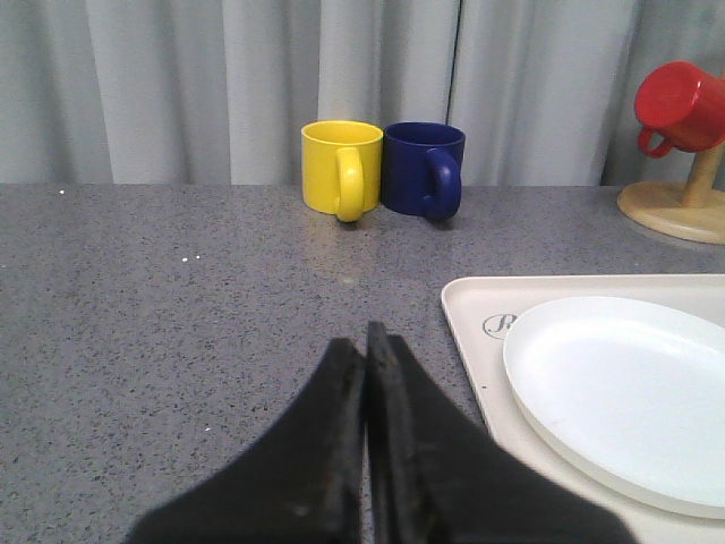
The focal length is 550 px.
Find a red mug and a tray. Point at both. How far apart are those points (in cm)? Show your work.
Red mug: at (681, 99), depth ≈ 51.1 cm
Tray: at (482, 306), depth ≈ 44.9 cm
Difference across the image ≈ 26.7 cm
Depth difference = 51.1 - 44.9 = 6.2 cm
Straight-line distance = sqrt(difference across the image^2 + depth difference^2) = sqrt(26.7^2 + 6.2^2) = 27.4 cm
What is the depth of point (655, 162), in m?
0.705
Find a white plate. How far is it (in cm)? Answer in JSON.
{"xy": [617, 379], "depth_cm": 37.5}
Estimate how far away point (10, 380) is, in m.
0.358
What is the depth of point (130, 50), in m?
0.595
